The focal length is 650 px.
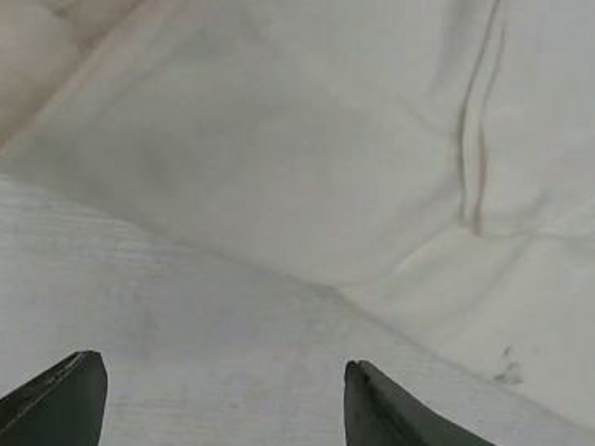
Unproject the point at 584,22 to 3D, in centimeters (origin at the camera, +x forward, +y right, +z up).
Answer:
(25.7, 10.5, 7.3)

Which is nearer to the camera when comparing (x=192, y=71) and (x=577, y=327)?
(x=192, y=71)

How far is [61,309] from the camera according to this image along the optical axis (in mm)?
234

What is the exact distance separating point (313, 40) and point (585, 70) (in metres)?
0.11

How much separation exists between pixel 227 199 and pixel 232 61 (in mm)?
48

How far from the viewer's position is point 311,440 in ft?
0.97

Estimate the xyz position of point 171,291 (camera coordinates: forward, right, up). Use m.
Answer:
(0.245, -0.049, -0.026)

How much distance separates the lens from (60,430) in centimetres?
11.0

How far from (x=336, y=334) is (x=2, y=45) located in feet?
0.55

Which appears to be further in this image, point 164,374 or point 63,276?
point 164,374

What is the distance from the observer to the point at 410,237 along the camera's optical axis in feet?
0.88

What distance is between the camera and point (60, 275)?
0.752ft

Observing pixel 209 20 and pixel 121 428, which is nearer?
pixel 209 20

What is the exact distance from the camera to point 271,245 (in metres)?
0.25

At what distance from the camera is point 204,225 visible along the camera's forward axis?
239 millimetres

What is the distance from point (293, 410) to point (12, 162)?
0.518 ft

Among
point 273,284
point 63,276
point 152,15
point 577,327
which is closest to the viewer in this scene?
point 152,15

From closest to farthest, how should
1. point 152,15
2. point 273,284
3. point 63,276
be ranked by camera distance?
point 152,15 < point 63,276 < point 273,284

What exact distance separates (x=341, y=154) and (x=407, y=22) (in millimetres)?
50

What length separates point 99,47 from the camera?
0.679 feet

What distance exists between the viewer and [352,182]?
0.25 m

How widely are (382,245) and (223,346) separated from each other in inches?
3.00

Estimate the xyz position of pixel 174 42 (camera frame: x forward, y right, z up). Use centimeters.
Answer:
(21.3, -4.0, 5.8)
